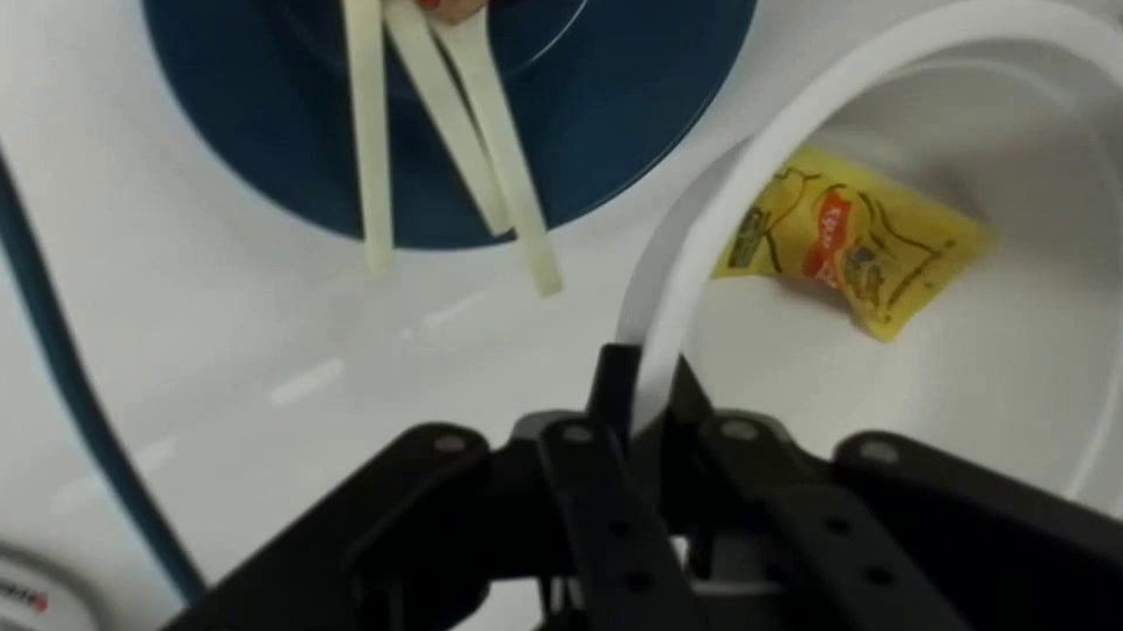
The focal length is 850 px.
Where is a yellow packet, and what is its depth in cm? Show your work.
Location: (853, 241)
Opposite edges: (836, 293), (886, 176)
Apparent size = sqrt((886 - 836)^2 + (293 - 176)^2) = 127 px
Actual size: about 3.0 cm
Depth = focal length * actual size / apparent size = 850 * 3.0 / 127 = 20.1 cm
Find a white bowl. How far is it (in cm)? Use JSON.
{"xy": [1009, 387], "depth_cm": 20.6}
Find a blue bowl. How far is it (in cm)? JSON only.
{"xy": [650, 109], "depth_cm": 29.1}
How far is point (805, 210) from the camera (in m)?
0.201
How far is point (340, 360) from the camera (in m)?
0.431
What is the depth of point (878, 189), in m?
0.199
